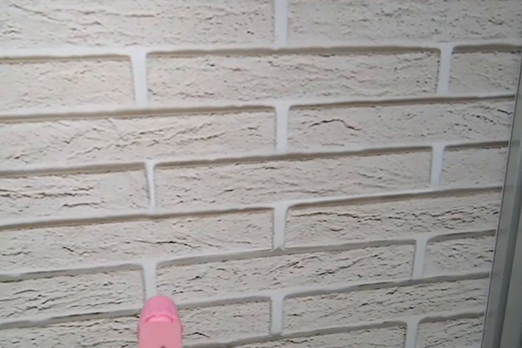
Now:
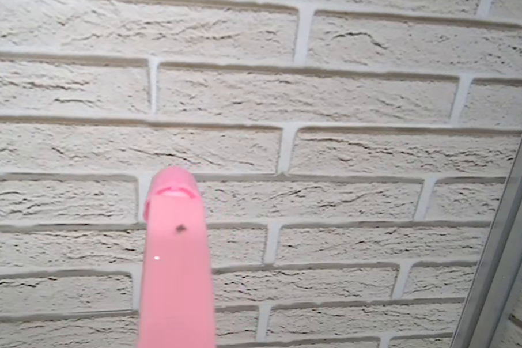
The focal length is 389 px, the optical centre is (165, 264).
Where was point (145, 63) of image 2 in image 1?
[142, 166]
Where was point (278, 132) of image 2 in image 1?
[270, 212]
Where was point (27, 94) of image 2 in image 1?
[39, 203]
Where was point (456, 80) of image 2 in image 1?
[429, 149]
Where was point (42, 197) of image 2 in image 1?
[56, 292]
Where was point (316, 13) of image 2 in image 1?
[291, 108]
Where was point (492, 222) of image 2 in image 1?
[490, 273]
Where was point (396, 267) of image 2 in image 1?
[403, 325]
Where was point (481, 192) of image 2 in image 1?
[474, 245]
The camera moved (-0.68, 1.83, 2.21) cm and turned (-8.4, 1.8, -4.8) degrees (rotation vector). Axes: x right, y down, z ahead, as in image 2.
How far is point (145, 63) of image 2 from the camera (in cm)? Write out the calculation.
Same point in image 1: (142, 166)
Lens distortion: small, but non-square pixels can throw off triangulation
Estimated depth ~ 34.7 cm
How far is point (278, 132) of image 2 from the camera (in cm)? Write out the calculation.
Same point in image 1: (270, 212)
Lens distortion: small, but non-square pixels can throw off triangulation
Estimated depth ~ 38.8 cm
